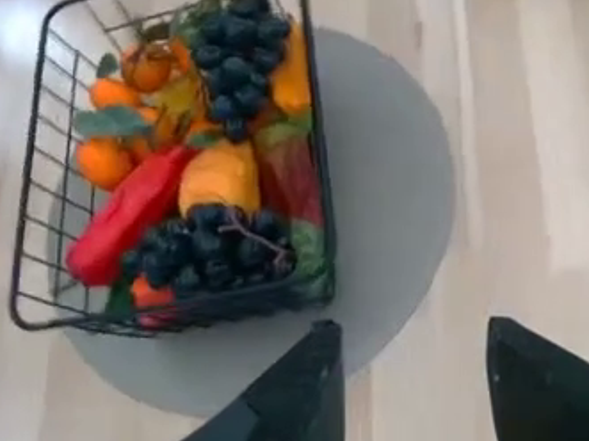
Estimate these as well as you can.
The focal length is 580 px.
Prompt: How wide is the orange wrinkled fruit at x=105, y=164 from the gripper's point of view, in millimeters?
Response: Roughly 40 mm.

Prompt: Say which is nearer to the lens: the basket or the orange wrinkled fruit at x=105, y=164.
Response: The orange wrinkled fruit.

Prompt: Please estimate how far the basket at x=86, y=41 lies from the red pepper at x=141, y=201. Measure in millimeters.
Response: Roughly 310 mm.

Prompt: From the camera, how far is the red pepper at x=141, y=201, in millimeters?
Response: Roughly 431 mm.

